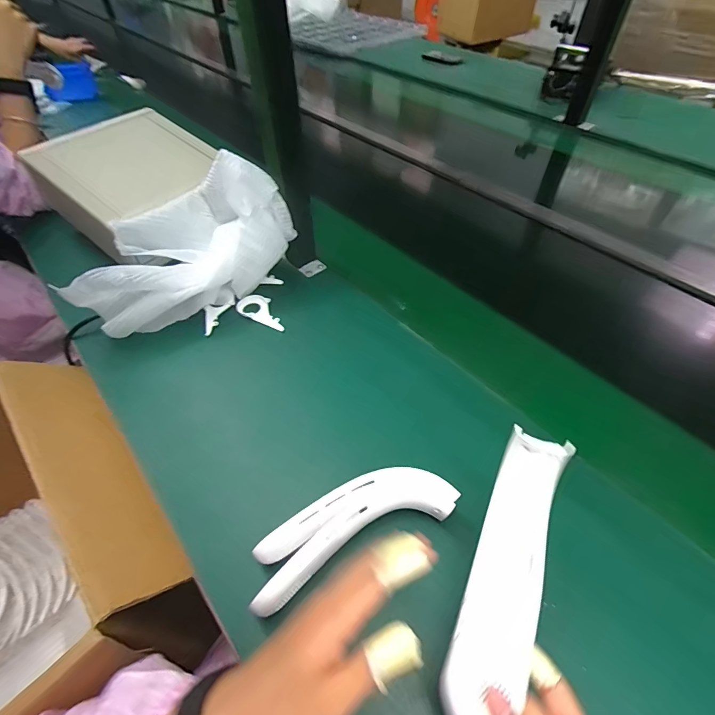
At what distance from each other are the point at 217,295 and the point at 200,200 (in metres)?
0.153

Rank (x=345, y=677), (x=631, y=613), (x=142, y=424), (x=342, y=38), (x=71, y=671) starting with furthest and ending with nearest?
(x=342, y=38) → (x=142, y=424) → (x=631, y=613) → (x=71, y=671) → (x=345, y=677)

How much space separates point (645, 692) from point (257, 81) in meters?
0.717

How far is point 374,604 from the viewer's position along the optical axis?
0.829 ft

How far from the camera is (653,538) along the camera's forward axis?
14.23 inches

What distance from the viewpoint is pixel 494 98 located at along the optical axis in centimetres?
167.4

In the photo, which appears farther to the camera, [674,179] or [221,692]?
[674,179]

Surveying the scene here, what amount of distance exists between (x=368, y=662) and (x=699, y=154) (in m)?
1.616

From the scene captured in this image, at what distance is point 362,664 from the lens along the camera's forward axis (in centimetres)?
23.7

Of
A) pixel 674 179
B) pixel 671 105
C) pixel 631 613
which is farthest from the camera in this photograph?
pixel 674 179

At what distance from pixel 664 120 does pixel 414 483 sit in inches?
56.61

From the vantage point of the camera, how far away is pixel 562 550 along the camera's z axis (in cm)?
38.2

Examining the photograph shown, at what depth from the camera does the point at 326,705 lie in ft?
0.749

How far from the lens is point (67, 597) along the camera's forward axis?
22.64 inches

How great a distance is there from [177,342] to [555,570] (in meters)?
0.546

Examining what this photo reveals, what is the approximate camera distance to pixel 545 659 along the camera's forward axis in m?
0.274

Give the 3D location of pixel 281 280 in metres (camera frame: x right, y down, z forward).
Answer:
(-0.129, -0.131, 0.668)

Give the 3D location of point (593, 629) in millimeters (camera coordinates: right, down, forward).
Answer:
(211, 243, 351)

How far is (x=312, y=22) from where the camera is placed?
1573 mm

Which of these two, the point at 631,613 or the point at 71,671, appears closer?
the point at 71,671

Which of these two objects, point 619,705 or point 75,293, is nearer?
point 619,705

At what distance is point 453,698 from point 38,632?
24.25 inches

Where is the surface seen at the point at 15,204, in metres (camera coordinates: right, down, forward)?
(-0.652, -0.291, 0.751)
